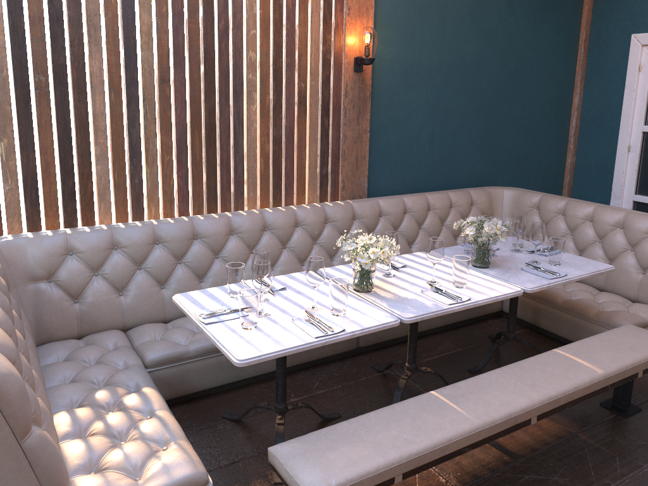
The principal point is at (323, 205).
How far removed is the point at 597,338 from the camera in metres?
2.99

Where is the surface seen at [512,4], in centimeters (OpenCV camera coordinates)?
(164, -174, 487)

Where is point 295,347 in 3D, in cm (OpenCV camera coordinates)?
(-11, 56, 221)

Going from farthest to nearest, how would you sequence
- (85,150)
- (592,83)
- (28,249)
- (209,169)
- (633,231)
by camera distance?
(592,83) > (633,231) > (209,169) > (85,150) > (28,249)

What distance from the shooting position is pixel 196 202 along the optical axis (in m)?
3.65

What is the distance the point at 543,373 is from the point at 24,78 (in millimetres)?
3037

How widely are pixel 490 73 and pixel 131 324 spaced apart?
3.56 metres

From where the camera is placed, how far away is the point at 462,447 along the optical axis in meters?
2.15

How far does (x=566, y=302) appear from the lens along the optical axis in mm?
3781

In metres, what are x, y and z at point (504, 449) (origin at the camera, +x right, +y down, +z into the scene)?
(0.86, 1.17, 2.67)

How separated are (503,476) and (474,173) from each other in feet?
9.76

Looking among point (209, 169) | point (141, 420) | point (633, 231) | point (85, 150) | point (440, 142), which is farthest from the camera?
point (440, 142)

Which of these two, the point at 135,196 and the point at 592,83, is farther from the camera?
the point at 592,83

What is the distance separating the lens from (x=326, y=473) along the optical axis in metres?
1.90

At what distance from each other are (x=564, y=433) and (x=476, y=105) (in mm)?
2871

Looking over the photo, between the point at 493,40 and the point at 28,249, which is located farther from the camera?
the point at 493,40

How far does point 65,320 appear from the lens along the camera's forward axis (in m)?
3.04

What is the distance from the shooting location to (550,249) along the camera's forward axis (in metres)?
3.30

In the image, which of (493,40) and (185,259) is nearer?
(185,259)

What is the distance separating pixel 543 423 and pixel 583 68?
382 cm

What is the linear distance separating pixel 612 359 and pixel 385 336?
1.36 metres

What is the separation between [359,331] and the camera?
237 cm

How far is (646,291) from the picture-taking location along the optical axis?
3.76 m
